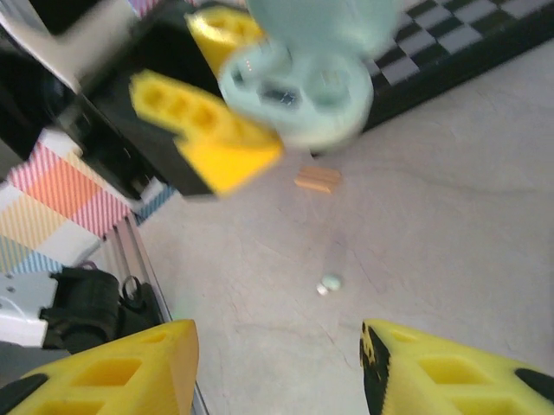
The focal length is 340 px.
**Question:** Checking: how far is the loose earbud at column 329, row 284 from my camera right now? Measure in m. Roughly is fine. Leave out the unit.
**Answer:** 0.37

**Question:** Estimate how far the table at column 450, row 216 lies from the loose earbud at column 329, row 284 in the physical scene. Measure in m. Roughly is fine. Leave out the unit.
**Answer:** 0.14

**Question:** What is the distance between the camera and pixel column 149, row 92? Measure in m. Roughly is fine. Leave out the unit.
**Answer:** 0.14

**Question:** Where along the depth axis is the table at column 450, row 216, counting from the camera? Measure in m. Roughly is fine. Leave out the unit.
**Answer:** 0.35

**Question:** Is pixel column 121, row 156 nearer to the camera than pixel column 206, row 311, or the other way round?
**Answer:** pixel column 121, row 156

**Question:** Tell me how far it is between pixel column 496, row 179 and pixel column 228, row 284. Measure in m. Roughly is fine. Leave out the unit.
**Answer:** 0.33

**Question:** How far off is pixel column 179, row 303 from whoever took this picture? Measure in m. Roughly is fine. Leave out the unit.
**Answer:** 0.48

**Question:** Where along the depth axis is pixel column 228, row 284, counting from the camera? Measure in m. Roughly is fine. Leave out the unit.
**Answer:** 0.45

